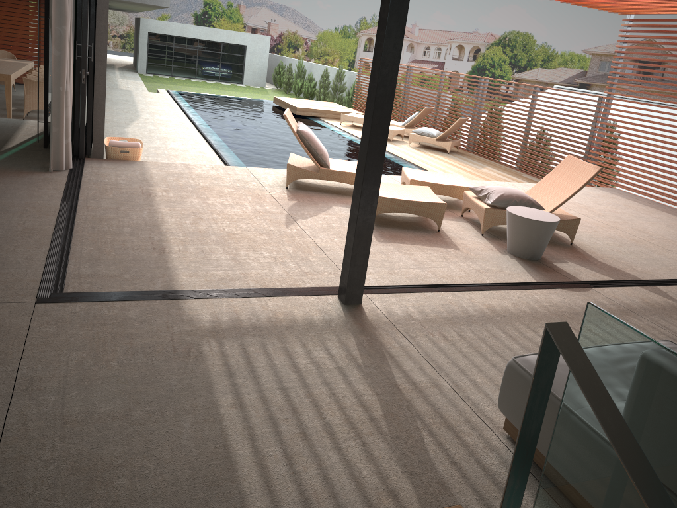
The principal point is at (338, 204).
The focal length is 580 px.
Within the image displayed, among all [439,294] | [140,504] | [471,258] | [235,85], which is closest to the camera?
[140,504]

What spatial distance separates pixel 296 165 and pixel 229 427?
4.41 meters

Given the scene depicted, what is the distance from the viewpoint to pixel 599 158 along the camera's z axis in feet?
33.0

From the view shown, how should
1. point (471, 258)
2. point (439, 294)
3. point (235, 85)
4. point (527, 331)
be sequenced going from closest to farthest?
1. point (527, 331)
2. point (439, 294)
3. point (471, 258)
4. point (235, 85)

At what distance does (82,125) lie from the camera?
6.45 m

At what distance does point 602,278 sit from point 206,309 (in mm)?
3464

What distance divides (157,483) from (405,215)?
4.40 m

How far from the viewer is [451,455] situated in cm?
245

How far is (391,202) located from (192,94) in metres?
13.3

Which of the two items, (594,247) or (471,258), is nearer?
(471,258)

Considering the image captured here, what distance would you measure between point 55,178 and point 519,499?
527cm

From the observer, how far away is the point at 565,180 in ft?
20.1

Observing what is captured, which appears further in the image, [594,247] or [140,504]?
[594,247]

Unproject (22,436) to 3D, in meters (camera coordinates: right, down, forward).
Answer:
(-1.20, 0.88, 2.21)

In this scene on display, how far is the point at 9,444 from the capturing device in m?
2.16

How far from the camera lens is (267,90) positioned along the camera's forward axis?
3065 centimetres

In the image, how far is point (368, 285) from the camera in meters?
4.18

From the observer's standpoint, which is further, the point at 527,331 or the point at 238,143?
the point at 238,143

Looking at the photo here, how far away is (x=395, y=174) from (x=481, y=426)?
7403mm

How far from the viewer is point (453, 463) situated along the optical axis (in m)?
2.40

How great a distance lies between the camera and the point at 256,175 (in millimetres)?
7039

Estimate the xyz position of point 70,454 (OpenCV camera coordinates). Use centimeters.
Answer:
(-99, 92, 216)

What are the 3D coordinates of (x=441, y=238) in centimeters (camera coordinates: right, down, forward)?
(98, 32, 556)
